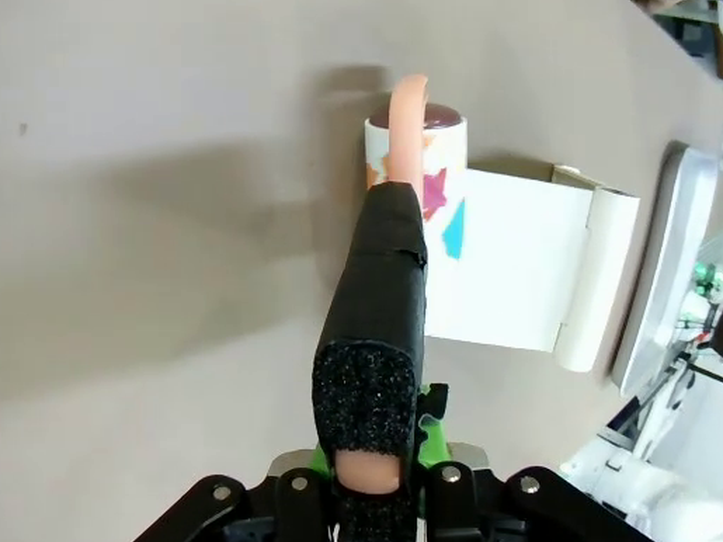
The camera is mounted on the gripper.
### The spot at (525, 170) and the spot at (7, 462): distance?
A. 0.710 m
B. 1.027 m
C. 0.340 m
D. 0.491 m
C

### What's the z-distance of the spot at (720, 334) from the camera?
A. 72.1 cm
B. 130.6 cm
A

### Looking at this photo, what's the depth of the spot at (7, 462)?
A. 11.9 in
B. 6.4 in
B

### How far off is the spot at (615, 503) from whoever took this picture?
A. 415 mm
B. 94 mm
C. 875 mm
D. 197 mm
C

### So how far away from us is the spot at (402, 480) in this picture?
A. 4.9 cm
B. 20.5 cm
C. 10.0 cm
C

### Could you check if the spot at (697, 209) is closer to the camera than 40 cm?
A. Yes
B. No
B

